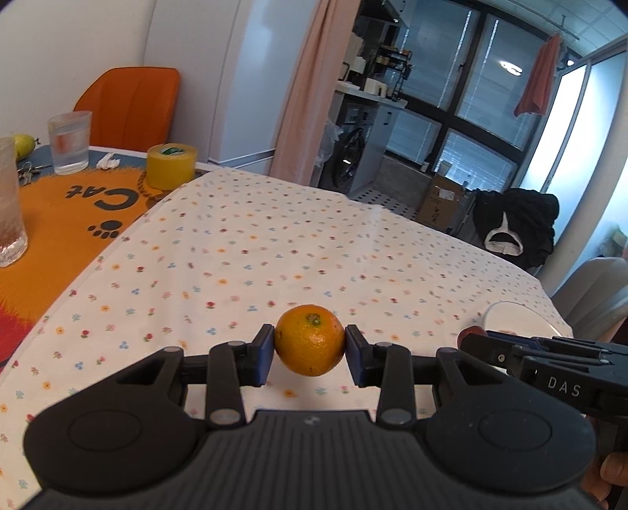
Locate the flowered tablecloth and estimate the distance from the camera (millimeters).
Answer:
[275, 251], 331 millimeters

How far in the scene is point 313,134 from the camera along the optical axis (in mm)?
1176

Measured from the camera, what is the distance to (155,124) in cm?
75.3

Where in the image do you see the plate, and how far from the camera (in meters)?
[518,320], 0.307 meters

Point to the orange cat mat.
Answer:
[59, 228]

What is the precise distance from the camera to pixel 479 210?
1.091 metres

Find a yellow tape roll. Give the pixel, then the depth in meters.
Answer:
(172,166), 0.371 meters

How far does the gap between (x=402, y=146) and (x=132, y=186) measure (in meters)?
2.736

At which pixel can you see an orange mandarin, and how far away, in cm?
(309, 339), 13.4 cm

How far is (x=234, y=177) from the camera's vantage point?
0.465 meters

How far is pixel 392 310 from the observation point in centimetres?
30.2

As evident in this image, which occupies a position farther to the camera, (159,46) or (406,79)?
(406,79)

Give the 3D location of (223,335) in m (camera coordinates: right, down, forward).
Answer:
(-0.072, 0.059, 0.225)

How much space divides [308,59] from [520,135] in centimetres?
221.5

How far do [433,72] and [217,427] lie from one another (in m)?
3.020

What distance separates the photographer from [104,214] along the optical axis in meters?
0.303

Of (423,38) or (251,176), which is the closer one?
(251,176)

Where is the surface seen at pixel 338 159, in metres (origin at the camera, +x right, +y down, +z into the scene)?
(0.164, -0.633, 1.709)

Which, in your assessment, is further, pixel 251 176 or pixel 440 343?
pixel 251 176

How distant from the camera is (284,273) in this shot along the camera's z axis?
0.997ft

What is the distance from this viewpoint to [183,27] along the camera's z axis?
0.690 meters

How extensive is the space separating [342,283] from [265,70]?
2.820 feet
